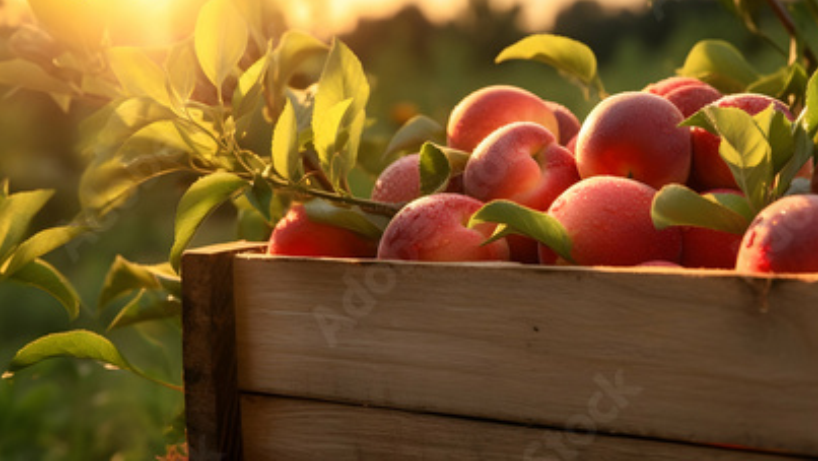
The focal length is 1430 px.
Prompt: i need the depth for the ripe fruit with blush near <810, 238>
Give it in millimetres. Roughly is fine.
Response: The camera sees the ripe fruit with blush near <810, 238> at a depth of 672 mm.

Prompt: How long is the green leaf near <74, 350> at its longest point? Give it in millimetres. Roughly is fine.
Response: Tip to tip, the green leaf near <74, 350> measures about 99 mm.

